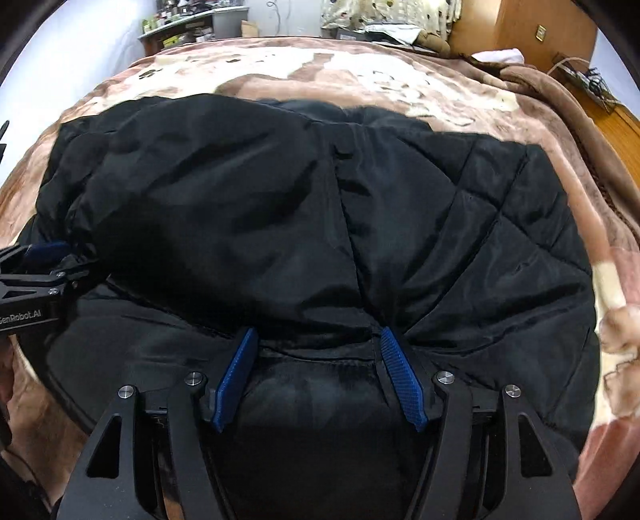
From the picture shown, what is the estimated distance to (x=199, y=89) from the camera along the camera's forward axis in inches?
14.58

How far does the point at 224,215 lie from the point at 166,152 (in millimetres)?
49

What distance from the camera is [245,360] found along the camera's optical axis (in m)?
0.090

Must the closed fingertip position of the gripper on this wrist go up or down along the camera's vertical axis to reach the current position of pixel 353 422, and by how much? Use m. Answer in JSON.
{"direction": "down", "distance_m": 0.026}

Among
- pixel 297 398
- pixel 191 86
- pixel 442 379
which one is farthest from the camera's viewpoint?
pixel 191 86

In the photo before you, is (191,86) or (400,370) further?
(191,86)

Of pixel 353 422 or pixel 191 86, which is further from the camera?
pixel 191 86

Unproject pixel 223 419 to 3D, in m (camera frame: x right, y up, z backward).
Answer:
(-0.028, -0.045, -0.059)

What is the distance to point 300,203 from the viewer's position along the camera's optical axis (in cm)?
11.4

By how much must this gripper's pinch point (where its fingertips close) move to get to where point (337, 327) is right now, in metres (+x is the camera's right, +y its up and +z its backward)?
(0.008, 0.010, 0.020)

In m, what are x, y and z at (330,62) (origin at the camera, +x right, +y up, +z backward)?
(0.032, 0.543, -0.481)

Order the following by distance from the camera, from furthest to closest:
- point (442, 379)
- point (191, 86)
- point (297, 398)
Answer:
point (191, 86)
point (297, 398)
point (442, 379)

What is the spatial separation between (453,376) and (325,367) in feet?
0.197

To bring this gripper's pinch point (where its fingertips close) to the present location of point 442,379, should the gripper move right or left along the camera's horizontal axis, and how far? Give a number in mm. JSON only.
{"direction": "right", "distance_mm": 40}

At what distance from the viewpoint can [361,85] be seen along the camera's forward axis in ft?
1.262

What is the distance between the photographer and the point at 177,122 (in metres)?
0.099

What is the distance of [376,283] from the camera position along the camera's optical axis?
0.110 metres

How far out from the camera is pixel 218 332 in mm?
114

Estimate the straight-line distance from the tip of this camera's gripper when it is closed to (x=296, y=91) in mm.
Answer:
395

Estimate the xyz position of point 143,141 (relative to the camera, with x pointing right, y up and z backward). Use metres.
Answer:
(-0.096, 0.070, -0.096)

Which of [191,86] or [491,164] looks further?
[191,86]

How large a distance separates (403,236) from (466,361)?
73 mm

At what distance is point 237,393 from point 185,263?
0.063m

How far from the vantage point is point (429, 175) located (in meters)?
0.115

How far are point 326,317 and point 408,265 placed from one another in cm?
4.5

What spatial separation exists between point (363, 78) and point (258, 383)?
581 millimetres

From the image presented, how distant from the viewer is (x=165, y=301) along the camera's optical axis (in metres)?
0.110
